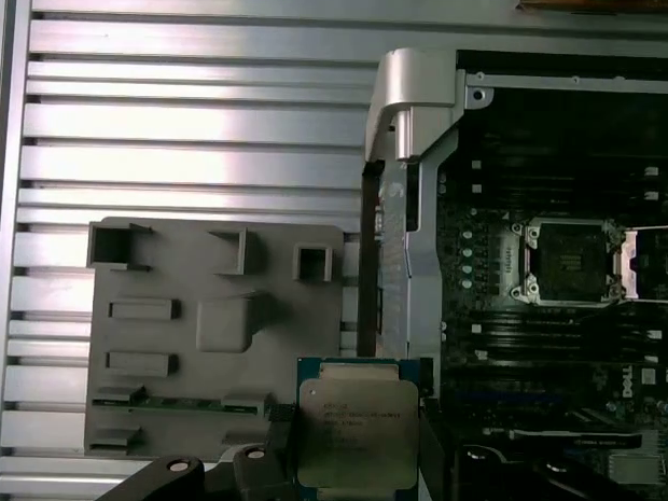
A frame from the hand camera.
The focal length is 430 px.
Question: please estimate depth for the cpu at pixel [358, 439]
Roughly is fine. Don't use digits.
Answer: One hundred fifty millimetres

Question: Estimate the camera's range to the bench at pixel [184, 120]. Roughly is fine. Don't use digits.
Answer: Three hundred ninety-two millimetres

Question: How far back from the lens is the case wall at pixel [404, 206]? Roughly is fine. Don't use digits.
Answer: Two hundred thirty-five millimetres

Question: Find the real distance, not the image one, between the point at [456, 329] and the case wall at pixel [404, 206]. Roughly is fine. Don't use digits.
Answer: One hundred sixty-seven millimetres

